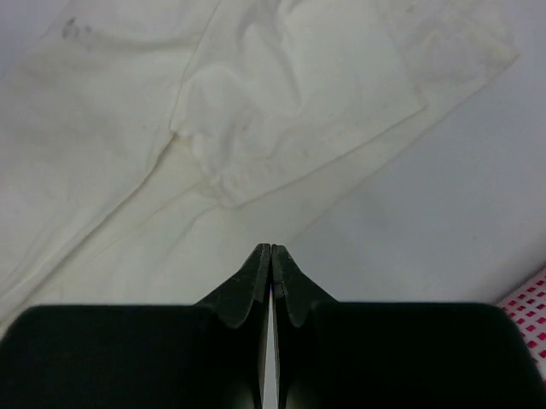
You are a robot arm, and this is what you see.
In this image, the depth of the surface at (443, 58) is roughly 0.269 m.
In this image, the depth of the surface at (17, 99) is roughly 0.256 m.
In this image, the depth of the surface at (242, 13) is roughly 0.251 m.
In this image, the depth of the surface at (37, 139) is roughly 0.265 m.
In this image, the depth of the surface at (467, 293) is roughly 0.333 m.
